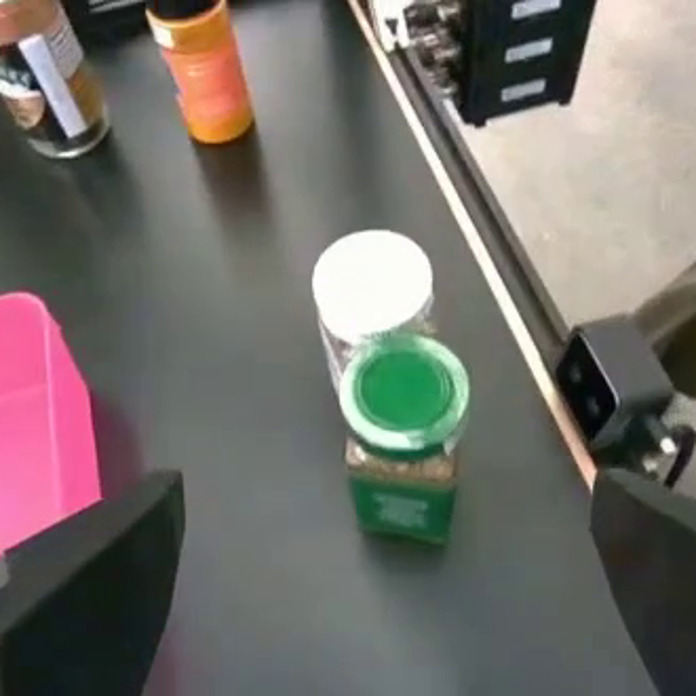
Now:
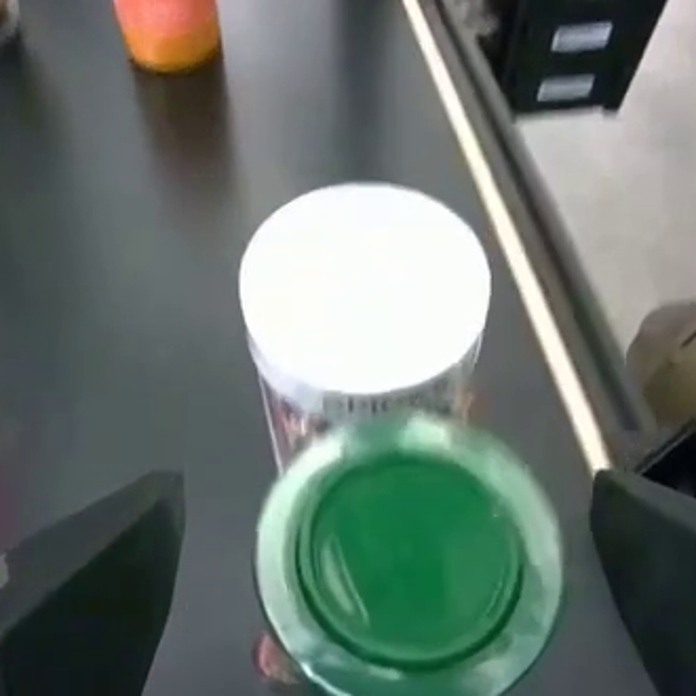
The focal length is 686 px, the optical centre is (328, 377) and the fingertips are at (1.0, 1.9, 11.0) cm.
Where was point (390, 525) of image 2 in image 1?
[397, 378]
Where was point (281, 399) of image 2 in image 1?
[338, 340]
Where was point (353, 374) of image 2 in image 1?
[372, 322]
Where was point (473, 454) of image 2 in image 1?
[431, 350]
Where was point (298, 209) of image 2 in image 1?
[338, 249]
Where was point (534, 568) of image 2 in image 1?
[458, 390]
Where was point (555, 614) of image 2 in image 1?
[467, 405]
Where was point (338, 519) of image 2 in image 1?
[375, 377]
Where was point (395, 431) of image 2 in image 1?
[393, 342]
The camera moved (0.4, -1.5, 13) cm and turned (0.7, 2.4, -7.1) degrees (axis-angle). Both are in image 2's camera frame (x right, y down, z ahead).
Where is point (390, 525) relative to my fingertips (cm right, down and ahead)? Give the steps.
In image 1: (397, 378)
Lens distortion: small
Corrected for the turn = (397, 378) rotated by (-0.7, -2.4, 7.1) degrees = (367, 393)
Disparity in y = 393 - 525 = -132 px
Pixels from centre = 393 - 377 = 16 px
Depth = (focal length * move down - pixels from centre * move ahead) / disparity = (686 * (-1.5) - 16 * 13) / (-132) = (-1029 - 208) / (-132) = -1237 / (-132) = 9.4 cm
Right of the camera = (x - centre x) * depth / focal length = (390 - 328) * 9.4 / 686 = 0.8 cm
Down from the camera = (y - centre y) * depth / focal length = (525 - 377) * 9.4 / 686 = 2.0 cm
From the fingertips = (right, down, depth) - fingertips = (0.8, 2.0, 9.4) - (1.0, 1.9, 11.0) = (-0.2, 0.1, -1.6) cm
If I closed now, would that point be between the fingertips? yes
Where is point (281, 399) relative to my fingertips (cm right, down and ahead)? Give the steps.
In image 1: (338, 340)
Lens distortion: small
Corrected for the turn = (338, 340) rotated by (-0.7, -2.4, 7.1) degrees = (313, 348)
Disparity in y = 348 - 399 = -51 px
Pixels from centre = 348 - 377 = -29 px
Depth = (focal length * move down - pixels from centre * move ahead) / disparity = (686 * (-1.5) - (-29) * 13) / (-51) = (-1029 - (-377)) / (-51) = -652 / (-51) = 12.8 cm
Right of the camera = (x - centre x) * depth / focal length = (281 - 328) * 12.8 / 686 = -0.9 cm
Down from the camera = (y - centre y) * depth / focal length = (399 - 377) * 12.8 / 686 = 0.4 cm
From the fingertips = (right, down, depth) - fingertips = (-0.9, 0.4, 12.8) - (1.0, 1.9, 11.0) = (-1.9, -1.5, 1.8) cm
If I closed now, would that point be between the fingertips? no
